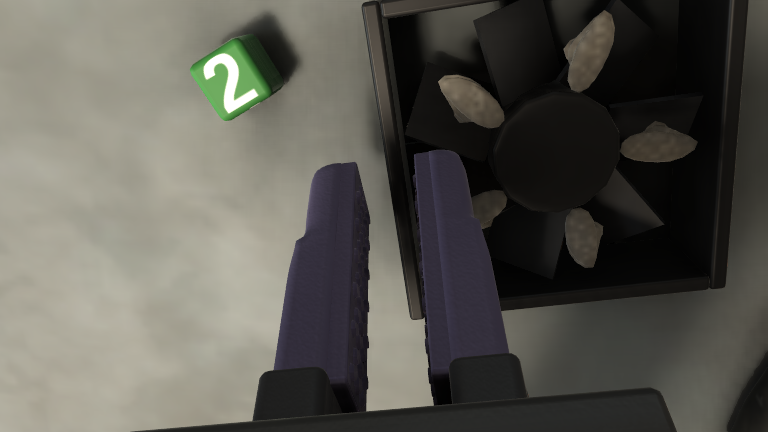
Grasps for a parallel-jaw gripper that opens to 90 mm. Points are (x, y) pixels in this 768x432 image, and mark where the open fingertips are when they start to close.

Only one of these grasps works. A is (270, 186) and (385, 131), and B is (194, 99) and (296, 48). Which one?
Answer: B

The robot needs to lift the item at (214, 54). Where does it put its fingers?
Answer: [[187, 110], [306, 35]]

